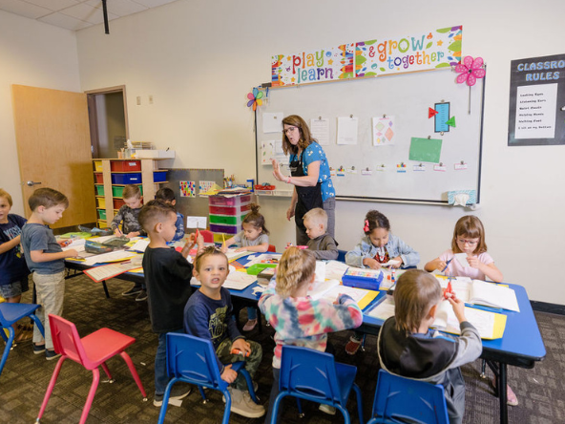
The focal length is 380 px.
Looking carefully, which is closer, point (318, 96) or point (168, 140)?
point (318, 96)

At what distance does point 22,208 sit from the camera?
5.08 metres

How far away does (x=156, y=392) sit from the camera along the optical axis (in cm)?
200

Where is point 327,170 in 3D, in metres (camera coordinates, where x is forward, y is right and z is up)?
(2.99, 0.36, 0.33)

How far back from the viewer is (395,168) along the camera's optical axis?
11.5 feet

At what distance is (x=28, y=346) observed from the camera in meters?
2.65

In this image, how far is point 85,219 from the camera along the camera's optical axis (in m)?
5.55

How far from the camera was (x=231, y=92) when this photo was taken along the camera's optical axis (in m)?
4.33

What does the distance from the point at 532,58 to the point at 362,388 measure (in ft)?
9.00

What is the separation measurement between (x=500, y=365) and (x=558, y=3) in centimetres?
278

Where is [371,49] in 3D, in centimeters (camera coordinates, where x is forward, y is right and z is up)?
(346, 82, 150)

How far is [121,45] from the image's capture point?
5120mm

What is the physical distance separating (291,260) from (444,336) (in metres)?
0.62

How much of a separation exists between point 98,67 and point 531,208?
18.4 feet

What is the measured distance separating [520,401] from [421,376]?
1.19 metres

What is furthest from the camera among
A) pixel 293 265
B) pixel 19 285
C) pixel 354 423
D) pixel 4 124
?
pixel 4 124

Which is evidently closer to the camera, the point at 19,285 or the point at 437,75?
the point at 19,285

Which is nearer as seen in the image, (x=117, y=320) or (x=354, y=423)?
(x=354, y=423)

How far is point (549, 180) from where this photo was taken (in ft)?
9.72

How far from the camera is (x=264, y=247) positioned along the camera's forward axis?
274cm

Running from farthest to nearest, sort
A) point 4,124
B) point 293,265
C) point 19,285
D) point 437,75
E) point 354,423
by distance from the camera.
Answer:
point 4,124 → point 437,75 → point 19,285 → point 354,423 → point 293,265

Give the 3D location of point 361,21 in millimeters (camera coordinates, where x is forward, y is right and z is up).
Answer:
(3492, 732, 1769)

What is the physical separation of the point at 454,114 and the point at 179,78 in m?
3.25
